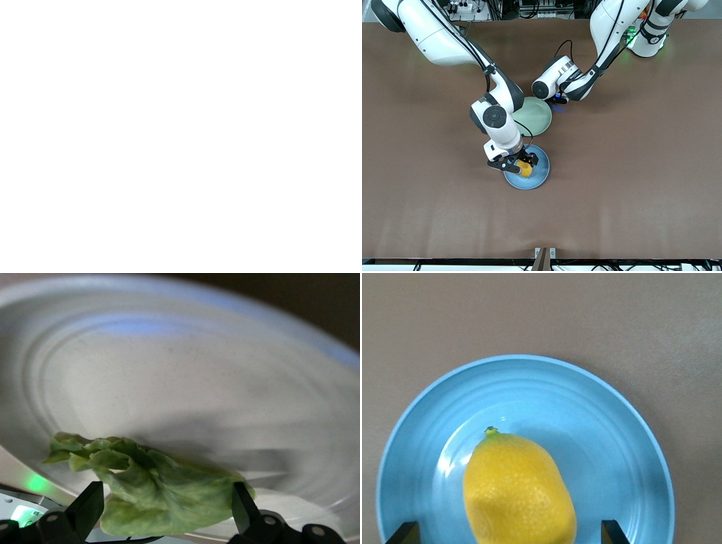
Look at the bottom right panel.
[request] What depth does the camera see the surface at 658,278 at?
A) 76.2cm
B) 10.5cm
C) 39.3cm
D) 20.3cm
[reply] D) 20.3cm
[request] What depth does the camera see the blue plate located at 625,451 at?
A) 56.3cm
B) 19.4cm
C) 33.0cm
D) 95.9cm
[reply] B) 19.4cm
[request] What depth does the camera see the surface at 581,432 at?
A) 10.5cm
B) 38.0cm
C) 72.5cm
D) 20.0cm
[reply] D) 20.0cm
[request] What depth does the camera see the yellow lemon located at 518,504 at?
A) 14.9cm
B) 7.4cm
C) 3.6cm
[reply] A) 14.9cm
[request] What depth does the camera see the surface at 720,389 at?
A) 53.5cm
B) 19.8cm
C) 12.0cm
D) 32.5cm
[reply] B) 19.8cm
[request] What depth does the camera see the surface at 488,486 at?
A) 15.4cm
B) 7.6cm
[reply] A) 15.4cm
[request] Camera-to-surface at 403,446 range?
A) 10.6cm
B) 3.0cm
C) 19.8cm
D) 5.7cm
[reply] C) 19.8cm
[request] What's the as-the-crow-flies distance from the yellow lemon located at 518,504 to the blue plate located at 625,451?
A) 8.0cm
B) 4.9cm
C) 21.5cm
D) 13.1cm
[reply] A) 8.0cm
